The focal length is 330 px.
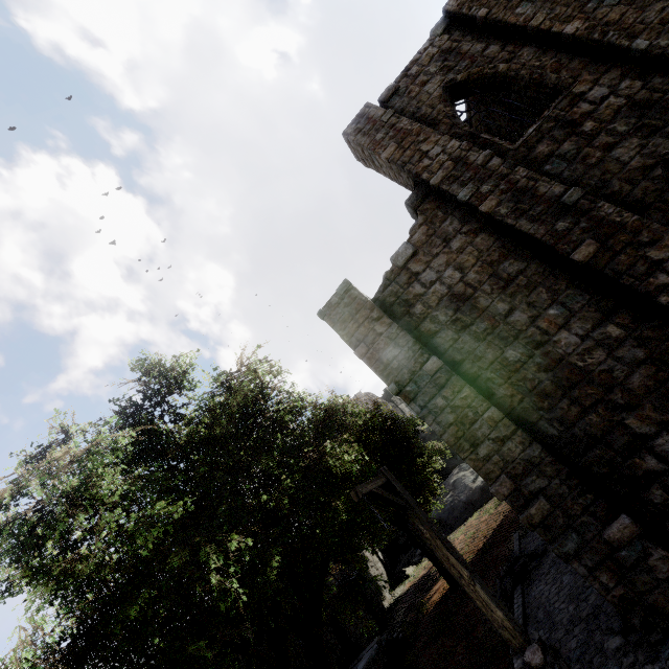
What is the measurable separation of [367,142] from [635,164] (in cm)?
677

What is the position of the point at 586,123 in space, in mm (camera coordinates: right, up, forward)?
(5943, 4959, 7875)

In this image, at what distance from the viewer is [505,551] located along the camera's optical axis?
16391 millimetres

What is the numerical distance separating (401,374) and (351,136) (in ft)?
26.1

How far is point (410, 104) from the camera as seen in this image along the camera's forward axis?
1045 cm

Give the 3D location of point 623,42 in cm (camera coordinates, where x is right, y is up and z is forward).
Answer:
(661, 668, 765)

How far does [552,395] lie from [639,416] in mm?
1393

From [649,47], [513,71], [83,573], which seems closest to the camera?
[83,573]

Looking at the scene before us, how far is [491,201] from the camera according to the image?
26.5ft

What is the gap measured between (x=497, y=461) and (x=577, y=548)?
183 centimetres

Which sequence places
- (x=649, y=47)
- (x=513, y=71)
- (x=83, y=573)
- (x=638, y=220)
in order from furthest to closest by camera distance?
(x=513, y=71) > (x=649, y=47) > (x=638, y=220) > (x=83, y=573)

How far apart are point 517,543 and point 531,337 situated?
43.7 feet

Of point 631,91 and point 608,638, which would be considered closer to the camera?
point 608,638

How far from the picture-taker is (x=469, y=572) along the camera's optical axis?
614cm

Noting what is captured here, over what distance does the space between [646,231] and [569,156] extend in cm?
260

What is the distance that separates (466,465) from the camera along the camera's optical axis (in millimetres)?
32656

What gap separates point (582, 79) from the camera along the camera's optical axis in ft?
26.8

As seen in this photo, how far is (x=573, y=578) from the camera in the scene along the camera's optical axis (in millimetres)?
9242

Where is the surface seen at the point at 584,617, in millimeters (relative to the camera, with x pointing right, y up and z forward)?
(5607, -6333, 7492)

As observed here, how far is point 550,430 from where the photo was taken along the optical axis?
6.87 metres

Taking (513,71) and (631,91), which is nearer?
(631,91)

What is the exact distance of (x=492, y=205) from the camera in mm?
8039

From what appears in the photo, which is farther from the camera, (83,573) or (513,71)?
(513,71)
